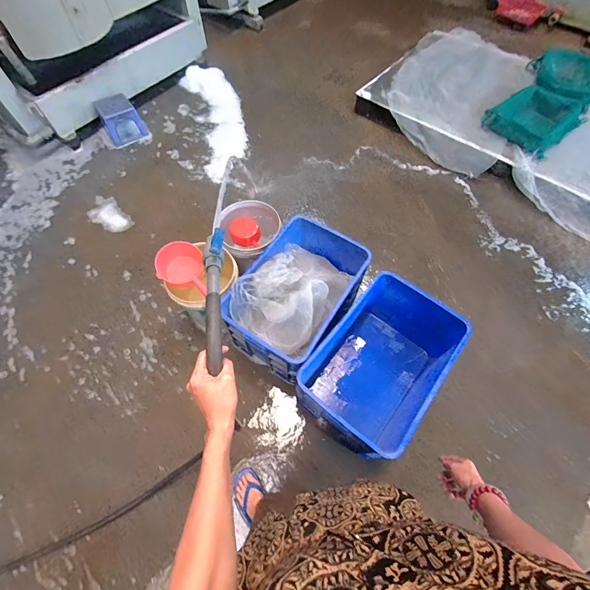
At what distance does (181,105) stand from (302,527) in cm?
274.1

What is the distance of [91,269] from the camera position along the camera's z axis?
172.6 centimetres

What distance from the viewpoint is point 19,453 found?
4.283 ft

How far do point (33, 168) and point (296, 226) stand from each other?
6.381 feet

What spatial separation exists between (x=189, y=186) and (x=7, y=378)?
55.80 inches

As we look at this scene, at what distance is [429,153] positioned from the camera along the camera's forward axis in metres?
2.016

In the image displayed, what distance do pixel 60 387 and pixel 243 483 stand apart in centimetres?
98.8

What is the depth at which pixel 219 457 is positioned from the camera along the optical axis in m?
0.404

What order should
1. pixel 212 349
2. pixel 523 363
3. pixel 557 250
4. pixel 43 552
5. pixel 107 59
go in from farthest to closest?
pixel 107 59 → pixel 557 250 → pixel 523 363 → pixel 43 552 → pixel 212 349

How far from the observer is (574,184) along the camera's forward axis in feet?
5.748

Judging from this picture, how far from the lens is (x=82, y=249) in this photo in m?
1.784

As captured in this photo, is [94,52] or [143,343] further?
[94,52]

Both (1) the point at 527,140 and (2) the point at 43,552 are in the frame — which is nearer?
(2) the point at 43,552

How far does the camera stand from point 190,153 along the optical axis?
212.2 cm

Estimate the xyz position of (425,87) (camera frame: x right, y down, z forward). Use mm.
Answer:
(874, -1390, 2033)

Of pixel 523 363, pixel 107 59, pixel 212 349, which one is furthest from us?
pixel 107 59

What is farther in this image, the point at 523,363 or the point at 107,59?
the point at 107,59

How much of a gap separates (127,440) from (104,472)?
0.139m

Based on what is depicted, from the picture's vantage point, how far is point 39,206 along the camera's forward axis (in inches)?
75.28

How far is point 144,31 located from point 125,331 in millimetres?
2036

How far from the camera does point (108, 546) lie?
1131 millimetres

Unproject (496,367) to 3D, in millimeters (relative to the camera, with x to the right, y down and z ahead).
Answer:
(951, 344, 1429)

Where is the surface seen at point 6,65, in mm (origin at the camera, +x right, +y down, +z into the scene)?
(-1627, -1296, 1709)
